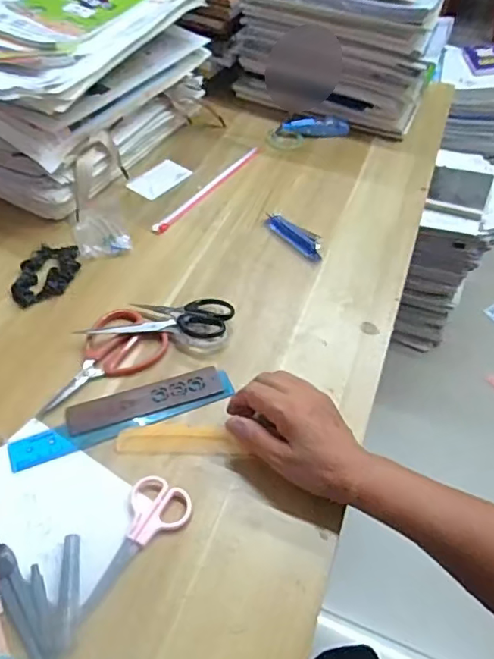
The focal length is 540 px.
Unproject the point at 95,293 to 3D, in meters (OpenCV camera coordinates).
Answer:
(-0.169, -0.041, 0.610)

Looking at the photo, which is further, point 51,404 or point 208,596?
point 51,404

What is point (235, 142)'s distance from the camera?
0.835m

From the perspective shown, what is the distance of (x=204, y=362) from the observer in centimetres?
55.6

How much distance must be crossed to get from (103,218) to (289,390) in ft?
1.222

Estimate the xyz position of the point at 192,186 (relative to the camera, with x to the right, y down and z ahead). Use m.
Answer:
(-0.077, -0.201, 0.760)

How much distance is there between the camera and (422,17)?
0.723 metres

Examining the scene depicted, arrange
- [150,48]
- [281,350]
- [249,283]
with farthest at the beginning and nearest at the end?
[150,48] > [249,283] > [281,350]

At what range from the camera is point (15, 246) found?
0.656 metres

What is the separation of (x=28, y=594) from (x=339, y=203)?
0.572 meters

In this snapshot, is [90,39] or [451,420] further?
[451,420]

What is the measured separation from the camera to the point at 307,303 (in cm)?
62.1

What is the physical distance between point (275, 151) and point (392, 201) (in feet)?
0.660

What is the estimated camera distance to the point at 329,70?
80.4 cm

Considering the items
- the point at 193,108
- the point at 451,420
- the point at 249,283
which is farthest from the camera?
the point at 451,420

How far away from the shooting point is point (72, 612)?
40.0cm

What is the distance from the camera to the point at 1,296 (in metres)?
0.601

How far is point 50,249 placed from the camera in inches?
25.57

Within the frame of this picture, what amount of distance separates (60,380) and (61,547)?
6.44 inches

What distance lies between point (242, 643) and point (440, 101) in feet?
2.933

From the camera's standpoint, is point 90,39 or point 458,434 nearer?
point 90,39

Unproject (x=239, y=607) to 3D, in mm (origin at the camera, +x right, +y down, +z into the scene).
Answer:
(-6, 206, 407)

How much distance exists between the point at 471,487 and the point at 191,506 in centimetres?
146.5
